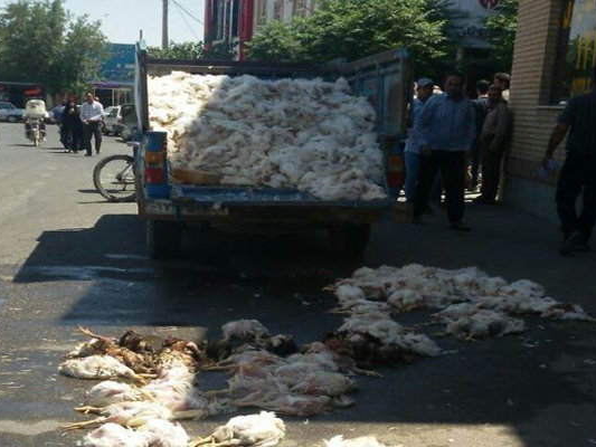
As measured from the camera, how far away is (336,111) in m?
9.12

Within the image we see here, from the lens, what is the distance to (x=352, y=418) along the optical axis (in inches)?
172

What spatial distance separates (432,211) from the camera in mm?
11997

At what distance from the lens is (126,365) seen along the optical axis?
509cm

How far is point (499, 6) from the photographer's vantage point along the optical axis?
22.7 meters

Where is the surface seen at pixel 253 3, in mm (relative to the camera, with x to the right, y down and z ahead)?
(-2442, -12001, 47635)

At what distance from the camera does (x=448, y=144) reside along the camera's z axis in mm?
10326

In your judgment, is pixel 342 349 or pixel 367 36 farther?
pixel 367 36

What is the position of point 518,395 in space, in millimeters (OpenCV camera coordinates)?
(1202, 936, 4737)

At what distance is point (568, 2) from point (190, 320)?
26.7 feet

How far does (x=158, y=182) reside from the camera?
762 centimetres

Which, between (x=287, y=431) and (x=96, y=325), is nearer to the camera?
(x=287, y=431)

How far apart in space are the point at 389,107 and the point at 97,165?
6347 mm

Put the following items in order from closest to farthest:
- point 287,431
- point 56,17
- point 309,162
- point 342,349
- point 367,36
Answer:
point 287,431, point 342,349, point 309,162, point 367,36, point 56,17

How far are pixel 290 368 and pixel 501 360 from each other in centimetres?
142

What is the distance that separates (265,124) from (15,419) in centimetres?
505

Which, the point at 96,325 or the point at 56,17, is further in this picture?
the point at 56,17

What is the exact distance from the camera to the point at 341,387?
4.66 metres

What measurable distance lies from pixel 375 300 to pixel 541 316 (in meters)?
1.31

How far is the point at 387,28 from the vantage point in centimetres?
2077

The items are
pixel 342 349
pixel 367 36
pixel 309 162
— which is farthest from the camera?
pixel 367 36

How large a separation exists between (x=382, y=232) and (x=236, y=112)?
8.40ft

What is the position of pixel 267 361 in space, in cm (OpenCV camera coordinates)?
(-17, 80, 503)
